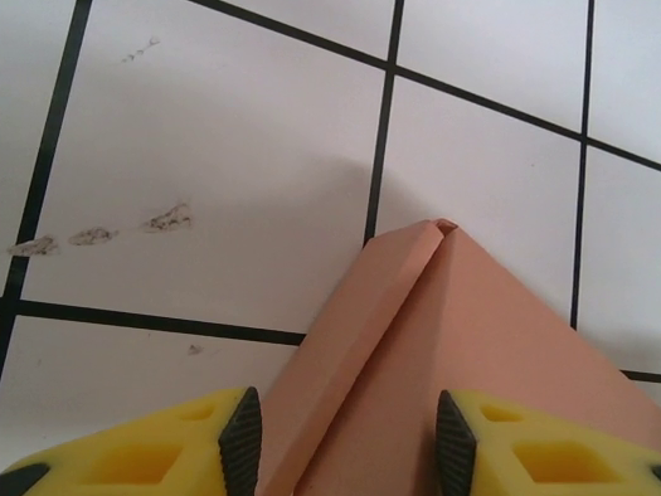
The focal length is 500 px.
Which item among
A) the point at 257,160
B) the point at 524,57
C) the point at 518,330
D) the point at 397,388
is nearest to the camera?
the point at 397,388

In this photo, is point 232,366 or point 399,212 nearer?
point 232,366

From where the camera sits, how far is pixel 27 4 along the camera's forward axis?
0.14m

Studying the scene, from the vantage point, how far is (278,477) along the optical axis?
112mm

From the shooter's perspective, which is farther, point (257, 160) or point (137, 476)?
point (257, 160)

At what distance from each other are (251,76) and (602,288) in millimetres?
171

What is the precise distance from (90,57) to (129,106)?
17 mm

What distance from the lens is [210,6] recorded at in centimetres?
15.5

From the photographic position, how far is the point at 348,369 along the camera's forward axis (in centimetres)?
12.1

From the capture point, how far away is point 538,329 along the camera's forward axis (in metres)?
0.14

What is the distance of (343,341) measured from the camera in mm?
129

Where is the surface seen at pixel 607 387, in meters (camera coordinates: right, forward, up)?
(0.083, 0.147, -0.041)

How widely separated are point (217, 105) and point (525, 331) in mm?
112

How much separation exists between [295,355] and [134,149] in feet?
0.26

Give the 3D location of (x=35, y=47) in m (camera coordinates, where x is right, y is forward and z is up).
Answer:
(-0.080, 0.135, 0.055)

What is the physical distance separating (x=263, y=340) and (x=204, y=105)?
75mm

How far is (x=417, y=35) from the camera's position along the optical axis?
0.606ft

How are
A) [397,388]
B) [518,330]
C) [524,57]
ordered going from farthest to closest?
[524,57] > [518,330] > [397,388]

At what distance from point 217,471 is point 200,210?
0.09 meters

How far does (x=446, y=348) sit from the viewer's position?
0.11 meters

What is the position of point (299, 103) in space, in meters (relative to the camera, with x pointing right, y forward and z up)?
(-0.010, 0.164, 0.048)

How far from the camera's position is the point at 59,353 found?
0.13m

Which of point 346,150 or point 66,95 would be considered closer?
point 66,95
